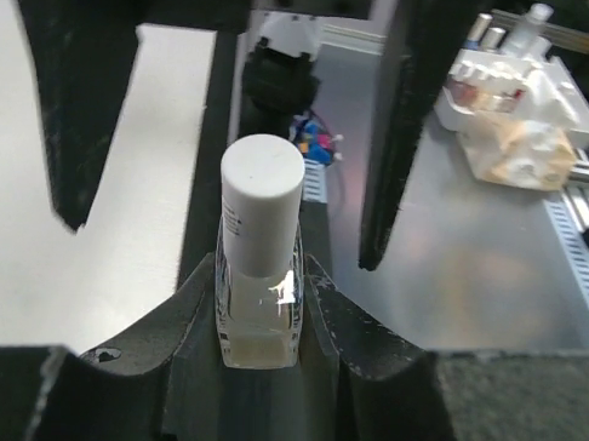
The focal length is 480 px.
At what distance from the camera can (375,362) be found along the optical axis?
0.07 meters

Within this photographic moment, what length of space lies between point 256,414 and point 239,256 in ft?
1.17

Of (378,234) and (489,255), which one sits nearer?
(378,234)

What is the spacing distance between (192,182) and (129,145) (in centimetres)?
9.1

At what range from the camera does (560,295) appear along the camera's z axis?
24.34 inches

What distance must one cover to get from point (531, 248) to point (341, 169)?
0.28 metres

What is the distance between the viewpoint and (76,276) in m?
0.46

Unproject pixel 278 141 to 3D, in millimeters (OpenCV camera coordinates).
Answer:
(-3, -16, 98)

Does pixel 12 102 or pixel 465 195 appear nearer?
pixel 12 102

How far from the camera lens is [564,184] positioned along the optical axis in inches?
29.63

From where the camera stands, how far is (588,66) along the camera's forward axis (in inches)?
67.64

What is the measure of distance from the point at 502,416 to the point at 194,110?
24.94 inches

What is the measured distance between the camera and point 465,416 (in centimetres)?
3.5

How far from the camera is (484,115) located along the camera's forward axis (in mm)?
696

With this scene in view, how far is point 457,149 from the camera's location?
73.1 cm

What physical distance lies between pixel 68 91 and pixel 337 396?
0.10 m

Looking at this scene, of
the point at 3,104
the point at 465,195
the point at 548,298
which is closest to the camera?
the point at 3,104

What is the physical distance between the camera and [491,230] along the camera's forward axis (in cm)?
65.1

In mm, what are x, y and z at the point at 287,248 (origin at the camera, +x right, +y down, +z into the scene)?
(-2, 6, 110)

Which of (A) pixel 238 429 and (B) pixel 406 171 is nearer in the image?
(B) pixel 406 171

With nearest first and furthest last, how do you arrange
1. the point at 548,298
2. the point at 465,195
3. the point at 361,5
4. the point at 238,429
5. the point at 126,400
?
1. the point at 126,400
2. the point at 361,5
3. the point at 238,429
4. the point at 548,298
5. the point at 465,195

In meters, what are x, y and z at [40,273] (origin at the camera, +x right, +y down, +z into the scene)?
(-0.246, 0.051, 0.446)
